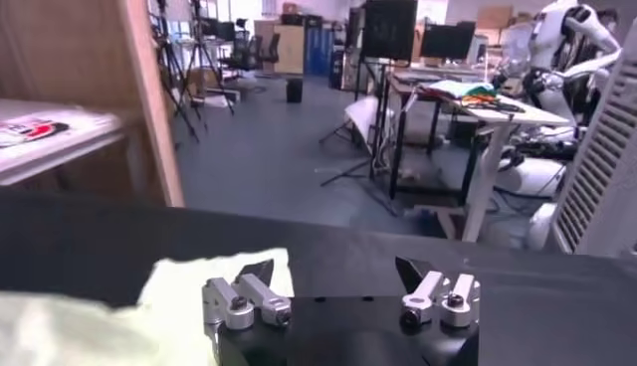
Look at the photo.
**From where this photo was taken, how far away is the spot at pixel (603, 31), in m? Answer in a sentence.**
That's 1.87m.

**Camera-wise, the spot at pixel (234, 37) or the spot at pixel (262, 181), which is closer? Answer in a sentence.**
I'd say the spot at pixel (262, 181).

**Give me the direct distance from the spot at pixel (282, 158) to the spot at pixel (262, 181). Use m. Answer in a sentence.**
My estimate is 0.51m.

**what is distance of the spot at pixel (608, 89) to the camera
Use m. Tell me briefly.**
Maybe 0.99m.

**I'm trying to figure out if the spot at pixel (304, 263) or the spot at pixel (282, 158) is closer to the camera. Which? Tell me briefly.**
The spot at pixel (304, 263), by the look of it.

**Please tell me the depth of the spot at pixel (37, 149) as seen from the camera. Use m. Tell me briefly.**
Roughly 0.78m from the viewpoint.

